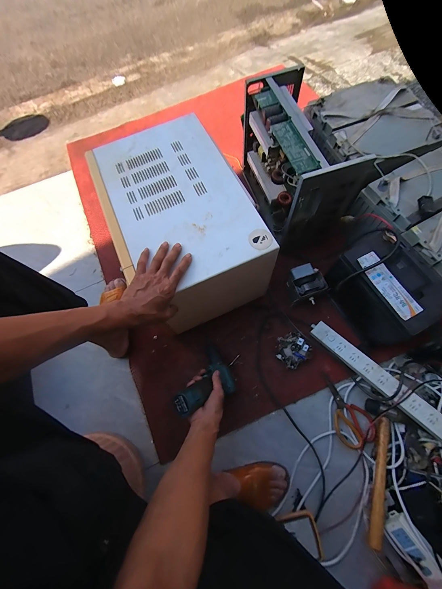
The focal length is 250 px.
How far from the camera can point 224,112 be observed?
114.5 cm

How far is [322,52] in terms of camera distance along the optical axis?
4.082ft

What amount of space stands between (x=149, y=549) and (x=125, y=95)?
5.846 ft

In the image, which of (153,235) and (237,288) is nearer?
(153,235)

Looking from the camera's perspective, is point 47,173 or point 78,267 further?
point 47,173

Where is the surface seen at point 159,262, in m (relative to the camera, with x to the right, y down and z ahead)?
(-0.129, -0.067, 0.515)

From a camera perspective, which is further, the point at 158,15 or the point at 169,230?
the point at 158,15

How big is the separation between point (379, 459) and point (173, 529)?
0.559m

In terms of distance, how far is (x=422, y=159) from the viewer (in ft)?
2.281

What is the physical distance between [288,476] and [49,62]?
90.98 inches

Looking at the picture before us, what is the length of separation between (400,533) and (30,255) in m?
1.385

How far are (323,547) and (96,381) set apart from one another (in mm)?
734

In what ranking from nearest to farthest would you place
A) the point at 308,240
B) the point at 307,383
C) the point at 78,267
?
the point at 307,383 < the point at 308,240 < the point at 78,267

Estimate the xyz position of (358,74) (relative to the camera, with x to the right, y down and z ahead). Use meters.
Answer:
(0.653, -1.050, 1.168)

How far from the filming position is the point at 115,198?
62.7 cm

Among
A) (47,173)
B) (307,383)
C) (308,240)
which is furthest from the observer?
(47,173)

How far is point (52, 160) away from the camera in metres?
1.120

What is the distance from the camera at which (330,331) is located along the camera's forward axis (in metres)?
0.720

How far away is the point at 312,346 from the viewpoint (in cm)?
72.2

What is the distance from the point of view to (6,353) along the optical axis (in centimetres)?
30.6

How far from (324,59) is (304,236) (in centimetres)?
109.6

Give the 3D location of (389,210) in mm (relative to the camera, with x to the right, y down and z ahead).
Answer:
(459, -229, 667)

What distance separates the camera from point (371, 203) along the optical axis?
27.88 inches
